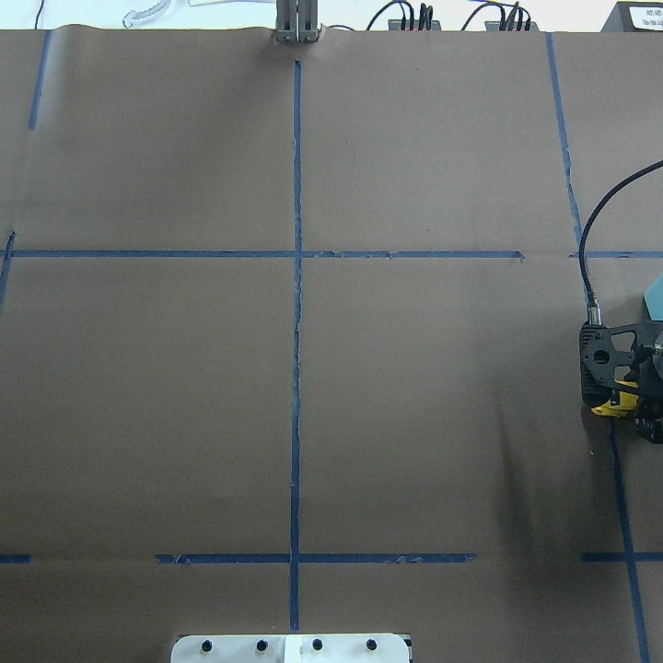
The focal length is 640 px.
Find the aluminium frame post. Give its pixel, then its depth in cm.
(296, 22), 99.2 cm
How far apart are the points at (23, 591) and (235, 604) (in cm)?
24.3
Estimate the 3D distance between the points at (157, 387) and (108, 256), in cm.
20.5
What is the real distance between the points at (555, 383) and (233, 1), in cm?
90.5
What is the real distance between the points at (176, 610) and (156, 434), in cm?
20.7
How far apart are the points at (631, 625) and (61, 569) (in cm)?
65.9
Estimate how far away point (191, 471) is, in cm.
79.1
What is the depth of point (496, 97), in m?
0.992
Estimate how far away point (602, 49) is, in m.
1.030
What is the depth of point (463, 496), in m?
0.786
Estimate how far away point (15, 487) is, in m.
0.785
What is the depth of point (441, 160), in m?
0.955
